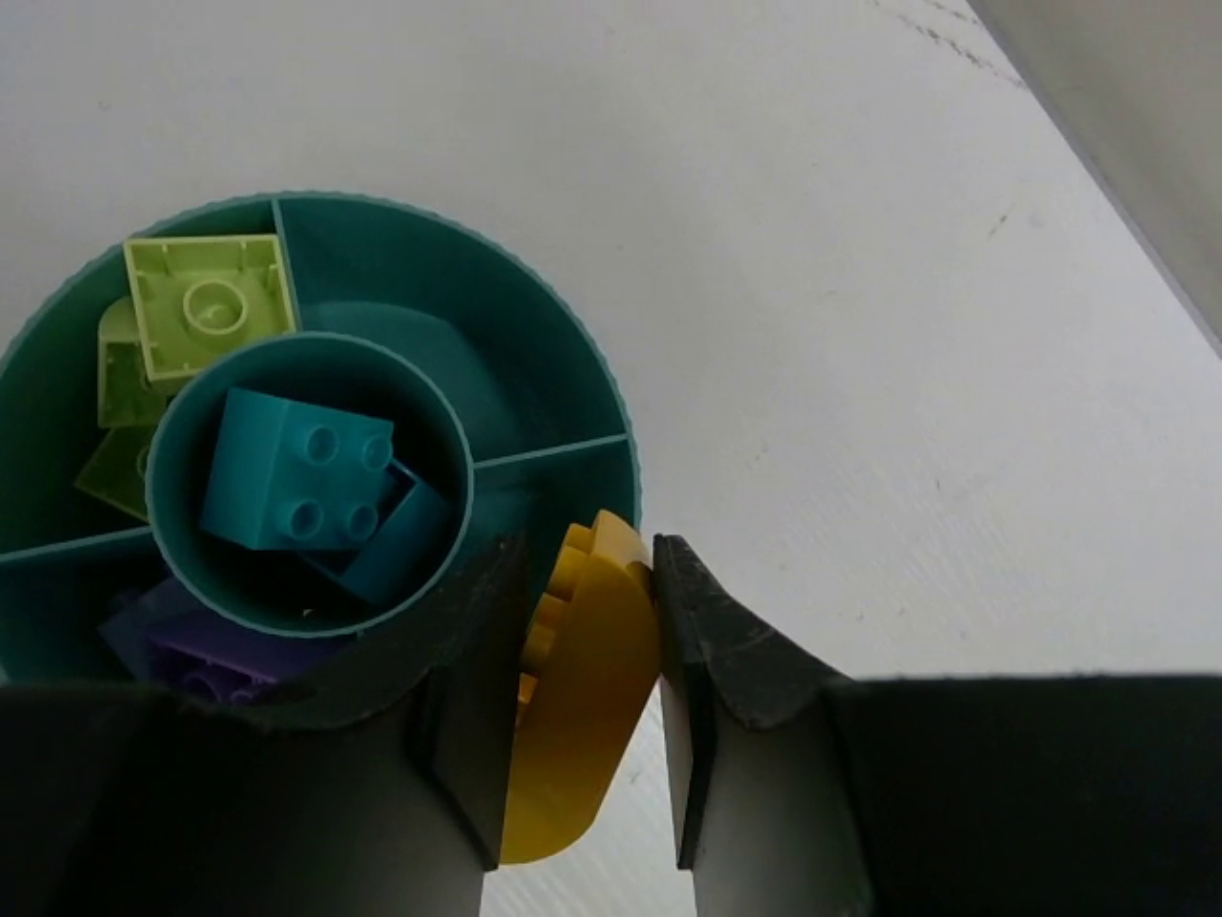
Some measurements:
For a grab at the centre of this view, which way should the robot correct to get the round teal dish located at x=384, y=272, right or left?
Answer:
Left.
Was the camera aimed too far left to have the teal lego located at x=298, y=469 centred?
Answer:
No.
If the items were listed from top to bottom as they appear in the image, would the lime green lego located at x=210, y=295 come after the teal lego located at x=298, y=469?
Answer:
No.
